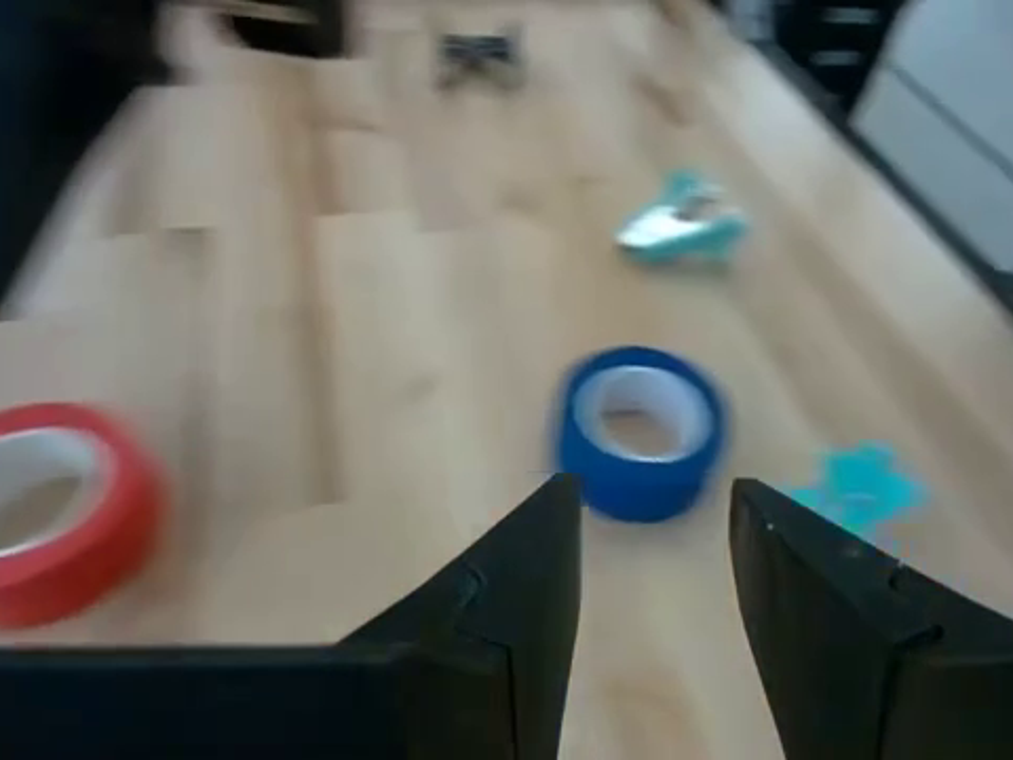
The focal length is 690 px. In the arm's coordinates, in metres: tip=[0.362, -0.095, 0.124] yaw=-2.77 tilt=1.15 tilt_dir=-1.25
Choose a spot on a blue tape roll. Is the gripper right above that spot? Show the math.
Blue tape roll: pixel (640, 431)
Spot straight below the gripper: (583, 750)
Gap right in the image ~ 0.019 m
Gap up in the image ~ 0.113 m
Image right, in the arm's axes = (cos(yaw), sin(yaw)) = (cos(-2.77), sin(-2.77)) = (-0.932, -0.363)
Image up, in the arm's axes = (-sin(yaw), cos(yaw)) = (0.363, -0.932)
Move = gap right * image right + gap up * image up = 0.019 * (-0.932, -0.363) + 0.113 * (0.363, -0.932) = (0.023, -0.112) m
Goal = tip + move = (0.362, -0.095) + (0.023, -0.112) = (0.385, -0.207) m
Length of the move = sqrt(0.023**2 + (-0.112)**2) = 0.114 m
Lined up (within 0.02 m)? 0.114 >= 0.02, so no
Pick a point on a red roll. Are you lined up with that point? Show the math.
Red roll: pixel (30, 507)
Spot straight below the gripper: (583, 750)
Gap right in the image ~ -0.178 m
Gap up in the image ~ 0.061 m
Image right, in the arm's axes = (cos(yaw), sin(yaw)) = (cos(-2.77), sin(-2.77)) = (-0.932, -0.363)
Image up, in the arm's axes = (-sin(yaw), cos(yaw)) = (0.363, -0.932)
Move = gap right * image right + gap up * image up = -0.178 * (-0.932, -0.363) + 0.061 * (0.363, -0.932) = (0.188, 0.008) m
Goal = tip + move = (0.362, -0.095) + (0.188, 0.008) = (0.550, -0.087) m
Length of the move = sqrt(0.188**2 + 0.008**2) = 0.188 m
Lined up (within 0.02 m)? 0.188 >= 0.02, so no
